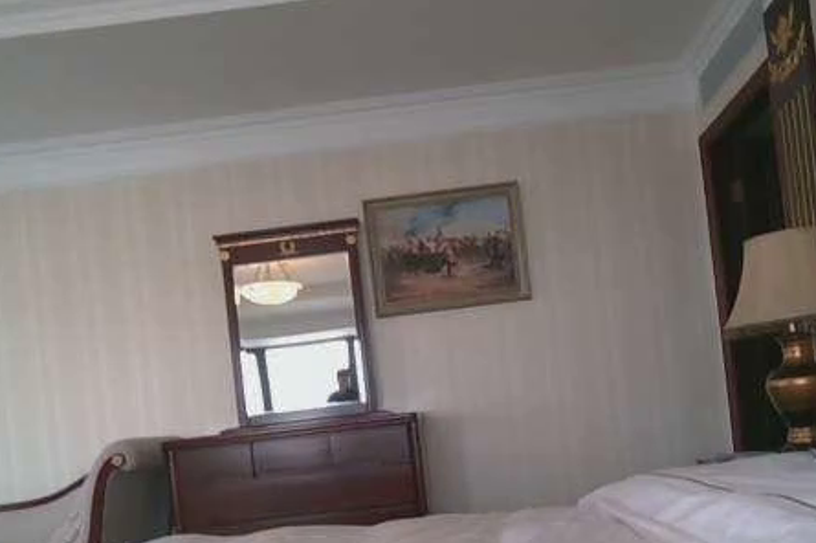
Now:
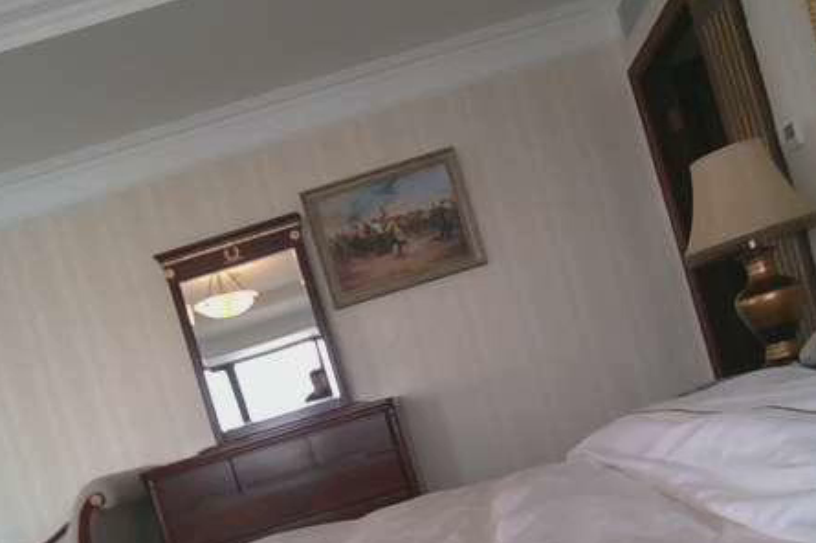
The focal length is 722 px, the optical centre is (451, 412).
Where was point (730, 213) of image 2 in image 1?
[775, 295]
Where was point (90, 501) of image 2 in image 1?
[111, 461]
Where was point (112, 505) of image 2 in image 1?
[131, 468]
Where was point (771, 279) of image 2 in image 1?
[804, 365]
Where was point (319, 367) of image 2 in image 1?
[349, 368]
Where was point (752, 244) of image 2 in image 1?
[792, 328]
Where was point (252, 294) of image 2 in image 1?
[297, 286]
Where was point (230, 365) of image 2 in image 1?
[261, 350]
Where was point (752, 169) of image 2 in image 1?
[804, 256]
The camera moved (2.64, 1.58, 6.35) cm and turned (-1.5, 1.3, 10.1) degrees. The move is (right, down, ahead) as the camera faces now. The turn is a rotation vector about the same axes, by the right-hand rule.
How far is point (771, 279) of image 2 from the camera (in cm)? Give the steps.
In image 1: (804, 365)
Lens distortion: small
Corrected for the turn = (804, 365) rotated by (1.5, -1.3, -10.1) degrees = (770, 287)
Shift in y = 287 − 279 = 8 px, too small to triangulate
Depth ≈ 219.4 cm
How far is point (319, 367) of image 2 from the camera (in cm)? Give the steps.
In image 1: (349, 368)
Lens distortion: small
Corrected for the turn = (349, 368) rotated by (1.5, -1.3, -10.1) degrees = (324, 369)
Shift in x = 324 − 319 = 5 px, too small to triangulate
Depth ≈ 343.7 cm
